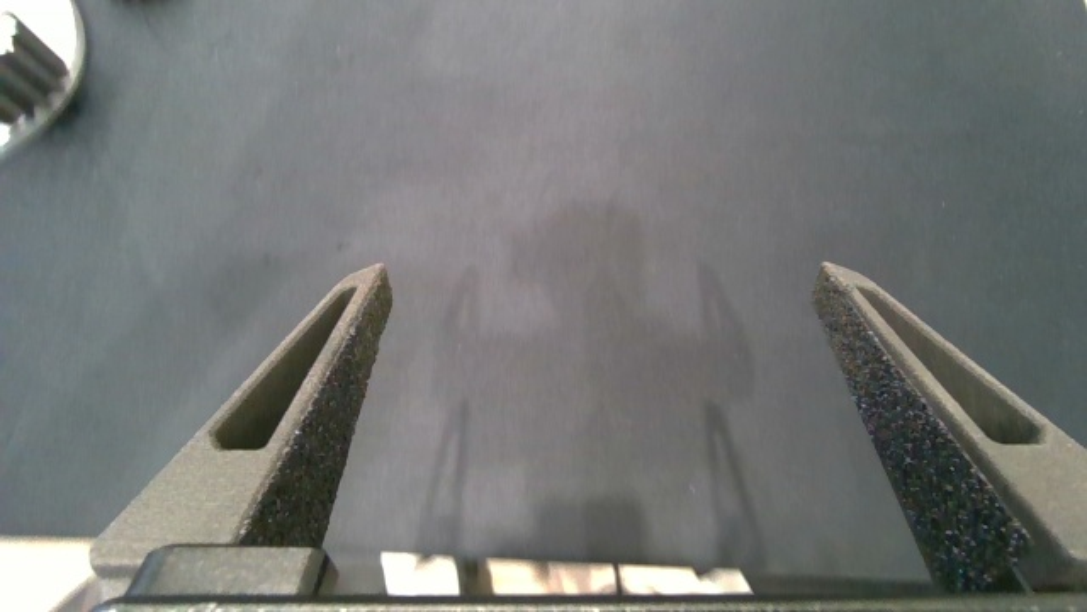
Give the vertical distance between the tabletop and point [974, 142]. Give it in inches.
0.0 inches
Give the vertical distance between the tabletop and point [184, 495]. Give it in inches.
5.9 inches
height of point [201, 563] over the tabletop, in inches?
6.2 inches
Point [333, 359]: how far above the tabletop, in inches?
5.2 inches
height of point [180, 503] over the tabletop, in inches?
5.9 inches
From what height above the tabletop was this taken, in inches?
8.8 inches
